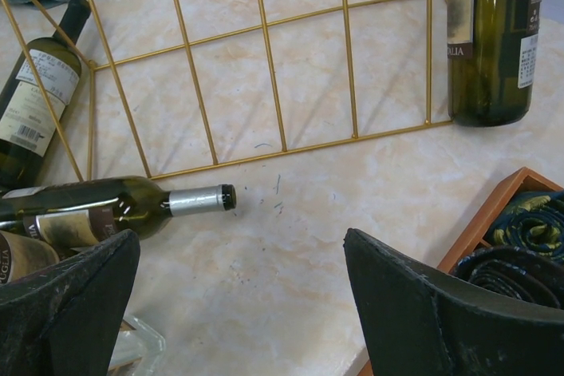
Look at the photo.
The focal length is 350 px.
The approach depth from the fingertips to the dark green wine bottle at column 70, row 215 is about 0.129 m.
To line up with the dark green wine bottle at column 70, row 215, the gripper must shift left.
